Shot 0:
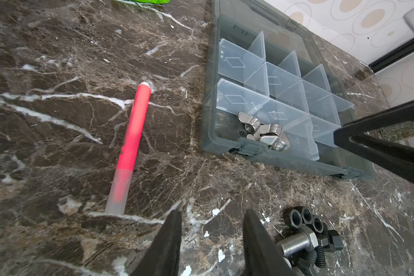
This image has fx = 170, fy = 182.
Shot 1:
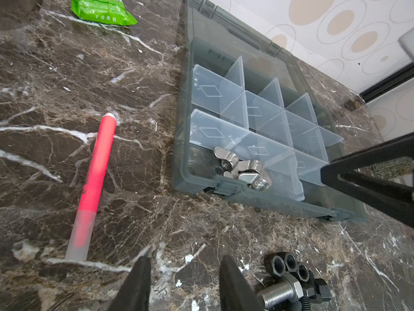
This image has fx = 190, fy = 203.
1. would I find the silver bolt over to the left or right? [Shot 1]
right
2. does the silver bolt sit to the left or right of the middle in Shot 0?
right
